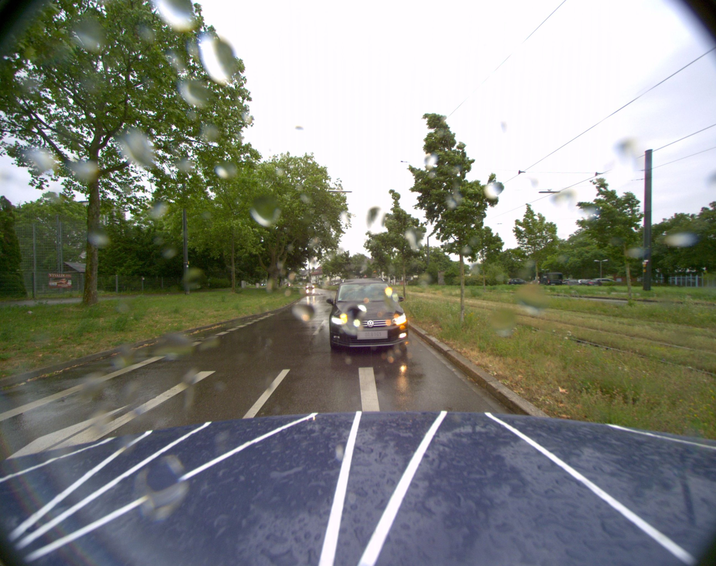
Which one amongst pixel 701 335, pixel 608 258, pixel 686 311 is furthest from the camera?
pixel 608 258

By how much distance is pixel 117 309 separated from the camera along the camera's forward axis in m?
10.6

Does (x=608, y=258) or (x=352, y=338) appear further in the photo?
(x=608, y=258)

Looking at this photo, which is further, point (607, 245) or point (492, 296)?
point (492, 296)

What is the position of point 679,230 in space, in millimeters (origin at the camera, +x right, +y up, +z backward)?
(34957, 6014, -27475)

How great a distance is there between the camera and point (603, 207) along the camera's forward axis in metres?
11.3

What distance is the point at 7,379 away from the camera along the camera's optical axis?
14.4 ft

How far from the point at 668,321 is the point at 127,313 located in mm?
20085

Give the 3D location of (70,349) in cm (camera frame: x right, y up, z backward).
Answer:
(-686, -151, -598)

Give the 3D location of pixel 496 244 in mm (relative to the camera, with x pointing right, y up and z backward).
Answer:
(12291, 3710, -22544)

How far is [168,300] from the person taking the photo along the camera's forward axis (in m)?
14.6

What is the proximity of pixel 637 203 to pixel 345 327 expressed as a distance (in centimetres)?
1504

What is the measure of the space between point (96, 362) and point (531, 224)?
22.1m

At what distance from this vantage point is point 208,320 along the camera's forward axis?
1056cm

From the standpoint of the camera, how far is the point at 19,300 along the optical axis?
1305 centimetres

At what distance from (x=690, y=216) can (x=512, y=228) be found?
28.3m

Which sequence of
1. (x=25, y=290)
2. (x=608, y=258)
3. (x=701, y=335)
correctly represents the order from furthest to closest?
(x=25, y=290)
(x=608, y=258)
(x=701, y=335)

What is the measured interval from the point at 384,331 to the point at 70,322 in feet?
33.1

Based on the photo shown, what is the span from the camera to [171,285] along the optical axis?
25669mm

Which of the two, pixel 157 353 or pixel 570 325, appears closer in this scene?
pixel 157 353

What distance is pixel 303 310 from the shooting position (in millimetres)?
15584

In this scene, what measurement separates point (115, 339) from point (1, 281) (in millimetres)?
13521

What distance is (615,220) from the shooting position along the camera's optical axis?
1134cm
